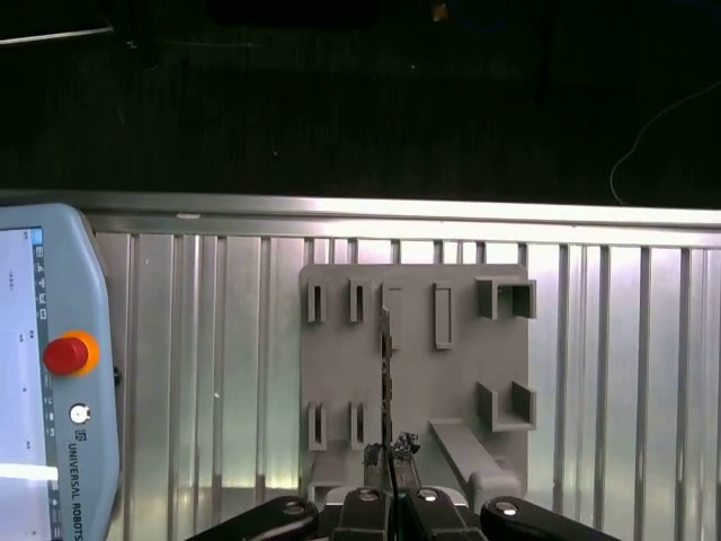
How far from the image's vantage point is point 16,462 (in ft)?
1.202

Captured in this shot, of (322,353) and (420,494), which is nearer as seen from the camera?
(420,494)

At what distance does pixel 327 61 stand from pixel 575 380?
106.8 cm

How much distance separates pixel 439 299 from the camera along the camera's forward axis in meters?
0.396

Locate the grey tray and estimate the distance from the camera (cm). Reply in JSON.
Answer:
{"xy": [463, 373], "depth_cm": 40.5}

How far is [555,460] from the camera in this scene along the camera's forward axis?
0.416 meters

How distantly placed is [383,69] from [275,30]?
0.307 metres

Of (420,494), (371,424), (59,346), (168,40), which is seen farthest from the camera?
(168,40)

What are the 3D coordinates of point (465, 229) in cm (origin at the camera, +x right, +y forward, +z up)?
(9.9, 41.3, 4.4)

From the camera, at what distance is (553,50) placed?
121.2 centimetres

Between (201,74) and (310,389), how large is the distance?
107.6cm

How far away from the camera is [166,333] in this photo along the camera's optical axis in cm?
40.2

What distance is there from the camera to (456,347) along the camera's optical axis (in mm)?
405

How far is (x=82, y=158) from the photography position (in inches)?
46.33

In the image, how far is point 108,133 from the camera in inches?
46.33

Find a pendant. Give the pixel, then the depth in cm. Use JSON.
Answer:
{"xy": [56, 373], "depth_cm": 34.1}

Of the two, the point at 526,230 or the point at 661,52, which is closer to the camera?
the point at 526,230

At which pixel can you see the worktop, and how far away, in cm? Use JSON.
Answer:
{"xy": [202, 373], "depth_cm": 40.4}

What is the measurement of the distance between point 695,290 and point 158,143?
1198mm

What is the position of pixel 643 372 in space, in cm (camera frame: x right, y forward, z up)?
(27.0, 41.9, -9.1)
